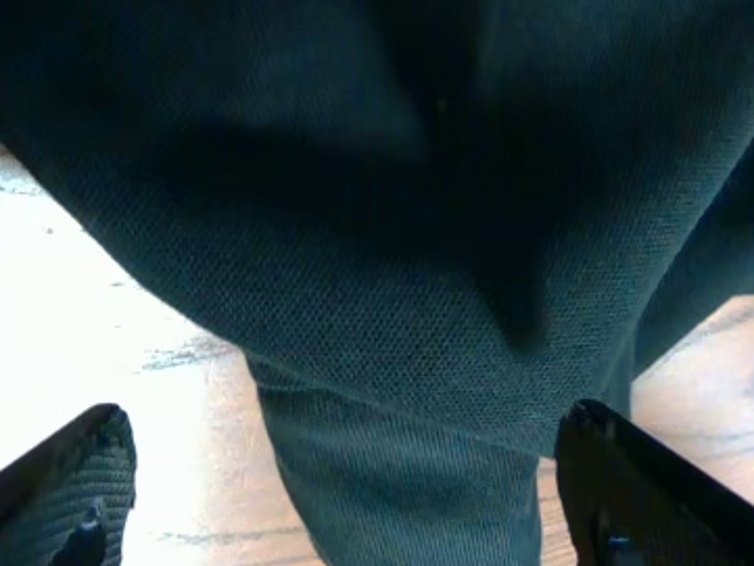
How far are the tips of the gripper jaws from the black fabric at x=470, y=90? That's about 0.061 m.
